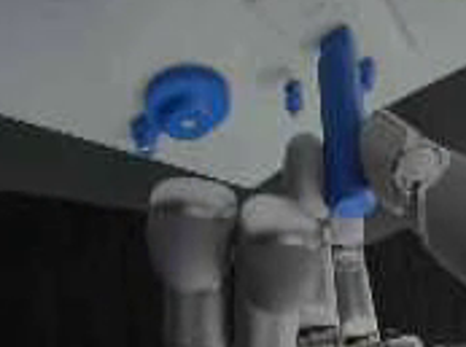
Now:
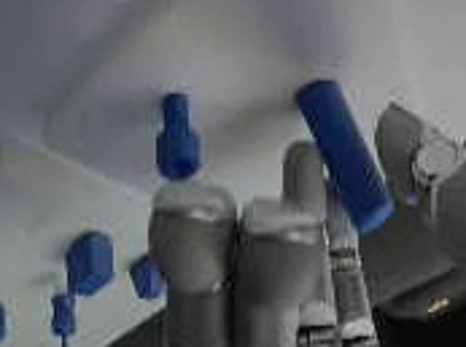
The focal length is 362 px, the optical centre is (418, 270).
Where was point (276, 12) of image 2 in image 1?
out of view
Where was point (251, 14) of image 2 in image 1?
out of view
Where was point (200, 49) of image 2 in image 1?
out of view
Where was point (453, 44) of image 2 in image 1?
out of view
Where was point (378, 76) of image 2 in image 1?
out of view
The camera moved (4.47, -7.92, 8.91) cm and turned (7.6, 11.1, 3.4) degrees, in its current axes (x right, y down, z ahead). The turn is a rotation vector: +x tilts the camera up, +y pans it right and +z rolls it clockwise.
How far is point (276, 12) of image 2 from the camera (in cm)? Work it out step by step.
In image 1: out of view, so can't triangulate
Depth by eye ≈ 8.8 cm
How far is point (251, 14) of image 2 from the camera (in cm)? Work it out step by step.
In image 1: out of view, so can't triangulate
Depth by eye ≈ 8.5 cm
